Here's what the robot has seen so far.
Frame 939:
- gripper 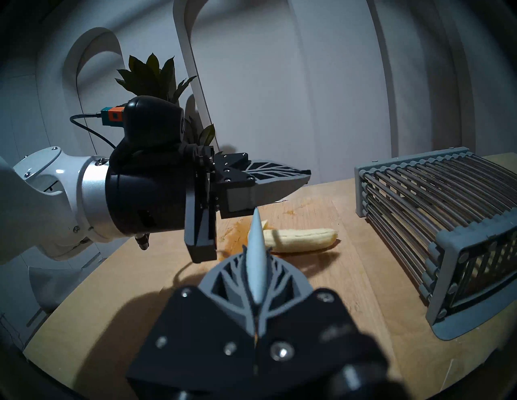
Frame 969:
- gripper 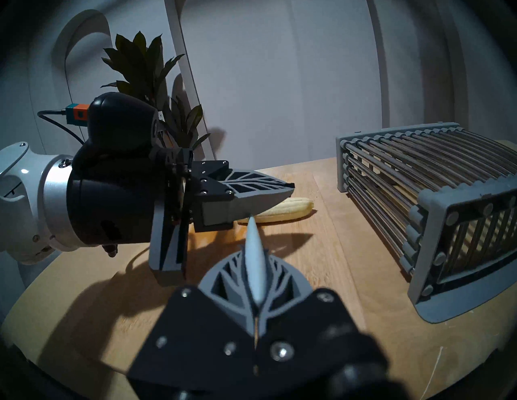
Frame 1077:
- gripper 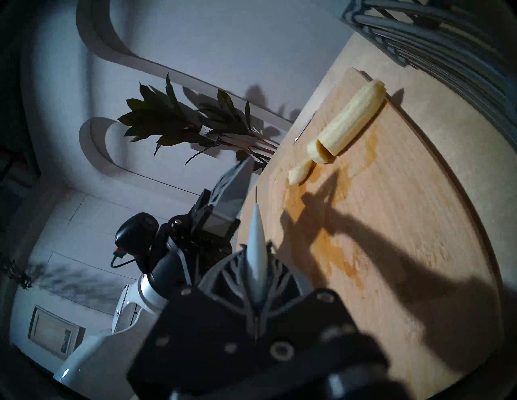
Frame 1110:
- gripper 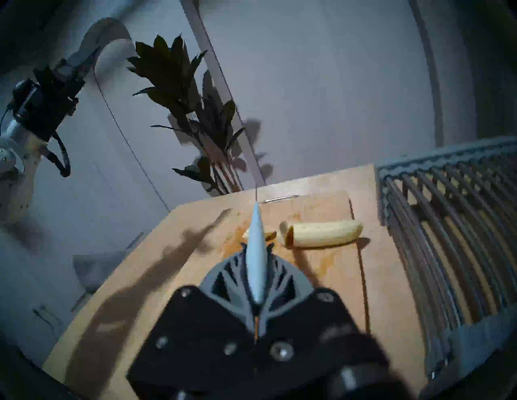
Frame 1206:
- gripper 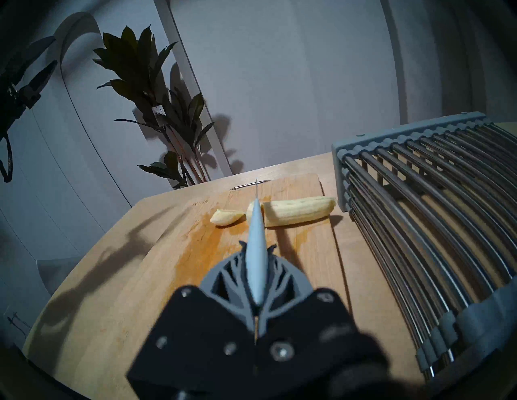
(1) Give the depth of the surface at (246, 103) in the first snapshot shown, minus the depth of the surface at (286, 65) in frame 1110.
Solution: 23 cm
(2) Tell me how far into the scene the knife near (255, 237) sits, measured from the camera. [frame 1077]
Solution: 11 cm
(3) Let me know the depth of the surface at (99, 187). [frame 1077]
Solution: 209 cm
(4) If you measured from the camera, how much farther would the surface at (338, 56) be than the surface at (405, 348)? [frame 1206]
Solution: 92 cm
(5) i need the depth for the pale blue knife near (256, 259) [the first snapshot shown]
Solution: 10 cm
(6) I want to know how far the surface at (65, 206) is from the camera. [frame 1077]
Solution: 197 cm
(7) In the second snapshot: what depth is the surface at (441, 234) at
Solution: 11 cm
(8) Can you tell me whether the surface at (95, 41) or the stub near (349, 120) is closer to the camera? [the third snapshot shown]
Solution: the stub near (349, 120)
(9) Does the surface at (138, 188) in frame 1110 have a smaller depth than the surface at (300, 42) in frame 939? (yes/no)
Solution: no
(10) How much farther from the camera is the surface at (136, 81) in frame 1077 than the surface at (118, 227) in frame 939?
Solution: 108 cm
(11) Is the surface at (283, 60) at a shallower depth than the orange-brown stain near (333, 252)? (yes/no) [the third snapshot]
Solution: no
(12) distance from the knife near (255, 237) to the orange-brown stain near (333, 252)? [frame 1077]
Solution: 10 cm
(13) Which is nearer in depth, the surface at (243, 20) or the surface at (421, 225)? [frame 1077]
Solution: the surface at (421, 225)
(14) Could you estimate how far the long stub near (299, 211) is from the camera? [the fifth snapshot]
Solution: 22 cm
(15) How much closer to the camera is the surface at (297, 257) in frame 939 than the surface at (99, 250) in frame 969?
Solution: 5 cm
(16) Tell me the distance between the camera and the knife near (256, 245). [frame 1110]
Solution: 11 cm
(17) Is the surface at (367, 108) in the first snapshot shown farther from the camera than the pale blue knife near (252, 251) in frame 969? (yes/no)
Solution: yes
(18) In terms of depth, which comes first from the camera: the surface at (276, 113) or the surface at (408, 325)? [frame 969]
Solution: the surface at (408, 325)
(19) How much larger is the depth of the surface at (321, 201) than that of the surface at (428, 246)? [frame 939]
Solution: 24 cm
